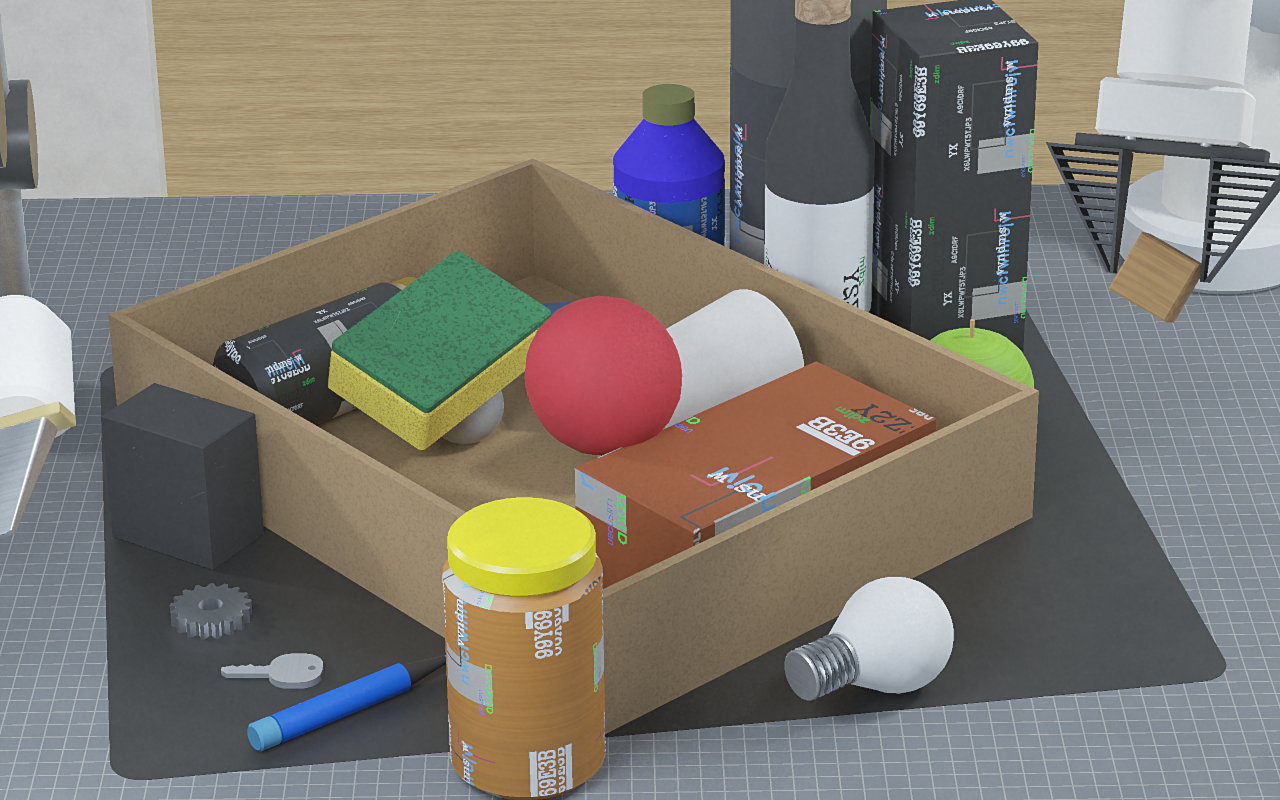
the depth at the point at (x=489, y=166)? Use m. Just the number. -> 4.08
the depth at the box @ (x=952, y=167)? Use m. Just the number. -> 1.84
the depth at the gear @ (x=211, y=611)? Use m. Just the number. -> 1.68
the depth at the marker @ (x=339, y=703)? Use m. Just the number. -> 1.60
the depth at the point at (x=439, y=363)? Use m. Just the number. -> 1.77
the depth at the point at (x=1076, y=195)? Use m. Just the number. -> 1.54
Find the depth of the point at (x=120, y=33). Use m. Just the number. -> 2.97
